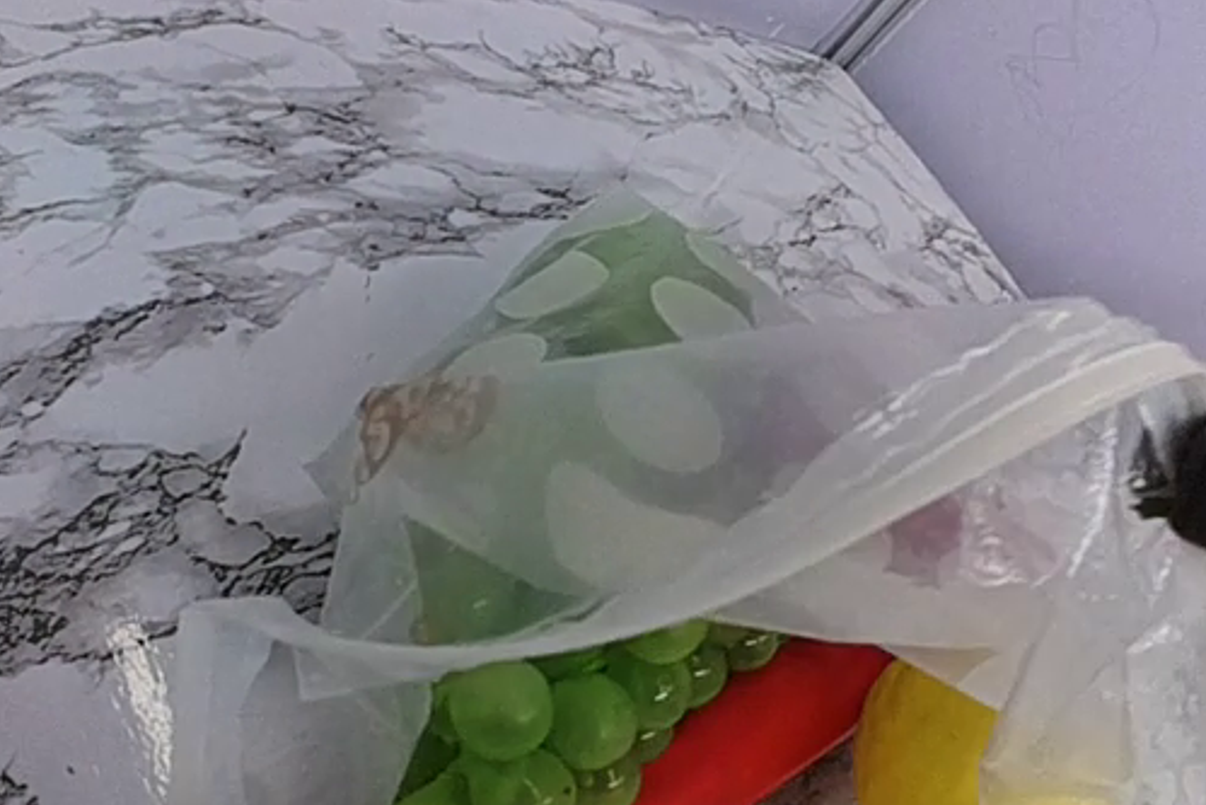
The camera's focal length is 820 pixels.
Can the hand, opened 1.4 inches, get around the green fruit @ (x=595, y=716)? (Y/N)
Y

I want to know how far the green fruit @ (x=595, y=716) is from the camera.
0.15 metres

